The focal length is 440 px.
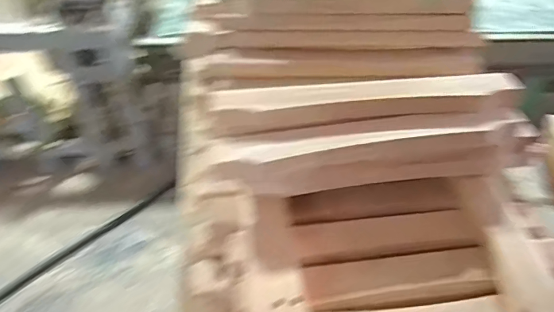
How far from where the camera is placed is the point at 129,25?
194.6cm

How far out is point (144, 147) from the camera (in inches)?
83.37

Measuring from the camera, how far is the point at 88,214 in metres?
2.096

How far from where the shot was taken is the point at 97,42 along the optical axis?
6.392 ft

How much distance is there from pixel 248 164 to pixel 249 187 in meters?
0.051

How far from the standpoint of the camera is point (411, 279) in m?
0.609

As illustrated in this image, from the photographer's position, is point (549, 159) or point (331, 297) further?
point (549, 159)

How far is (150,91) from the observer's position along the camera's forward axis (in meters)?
2.259

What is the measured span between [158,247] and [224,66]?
48.36 inches

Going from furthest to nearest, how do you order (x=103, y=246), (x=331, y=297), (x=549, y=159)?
(x=103, y=246), (x=549, y=159), (x=331, y=297)

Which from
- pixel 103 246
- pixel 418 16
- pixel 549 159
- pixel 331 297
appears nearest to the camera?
pixel 331 297

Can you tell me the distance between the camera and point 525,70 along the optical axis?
1.907m

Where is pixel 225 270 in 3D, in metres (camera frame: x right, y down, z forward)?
(-0.077, 0.176, 0.679)

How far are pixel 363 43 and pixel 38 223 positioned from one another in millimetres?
1711

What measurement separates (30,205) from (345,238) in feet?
5.778

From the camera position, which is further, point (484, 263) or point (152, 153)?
point (152, 153)

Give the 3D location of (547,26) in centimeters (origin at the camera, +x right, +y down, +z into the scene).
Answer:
(120.7, -57.6, 183.2)

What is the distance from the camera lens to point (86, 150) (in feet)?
6.900

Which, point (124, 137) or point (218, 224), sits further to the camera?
point (124, 137)

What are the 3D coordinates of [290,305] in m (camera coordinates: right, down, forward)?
(0.018, 0.186, 0.534)

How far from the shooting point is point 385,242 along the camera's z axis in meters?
0.654

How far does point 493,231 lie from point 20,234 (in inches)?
77.04

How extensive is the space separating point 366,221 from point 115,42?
5.343ft
